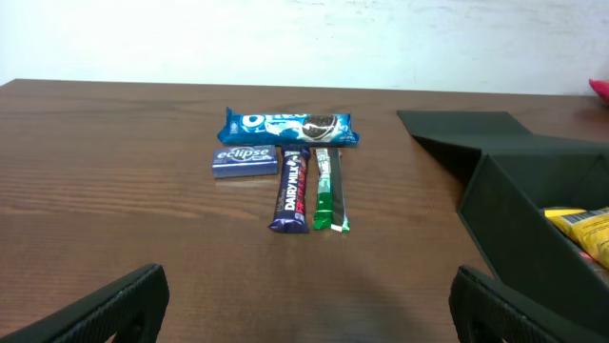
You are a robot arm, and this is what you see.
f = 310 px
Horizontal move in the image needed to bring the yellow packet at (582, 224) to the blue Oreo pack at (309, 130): left.
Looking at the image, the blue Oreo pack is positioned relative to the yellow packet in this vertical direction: up.
